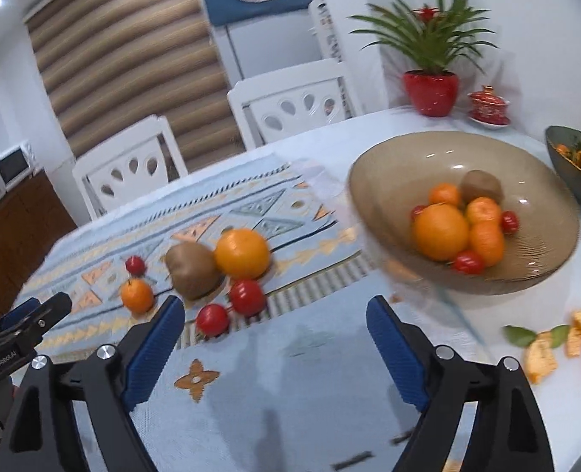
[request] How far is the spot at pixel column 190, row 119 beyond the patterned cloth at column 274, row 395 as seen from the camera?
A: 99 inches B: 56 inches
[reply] B
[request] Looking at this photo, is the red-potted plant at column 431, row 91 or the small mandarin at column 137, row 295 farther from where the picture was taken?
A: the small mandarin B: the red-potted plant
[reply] B
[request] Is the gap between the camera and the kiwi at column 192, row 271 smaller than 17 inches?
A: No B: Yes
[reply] B
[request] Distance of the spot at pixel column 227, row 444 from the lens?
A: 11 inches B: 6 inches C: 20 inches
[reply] B
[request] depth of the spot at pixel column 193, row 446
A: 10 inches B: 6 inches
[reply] B
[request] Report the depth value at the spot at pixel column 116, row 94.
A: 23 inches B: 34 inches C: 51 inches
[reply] C
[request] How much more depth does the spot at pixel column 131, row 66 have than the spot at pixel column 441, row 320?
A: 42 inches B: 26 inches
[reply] A
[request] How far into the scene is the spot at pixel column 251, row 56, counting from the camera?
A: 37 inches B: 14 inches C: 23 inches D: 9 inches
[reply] A
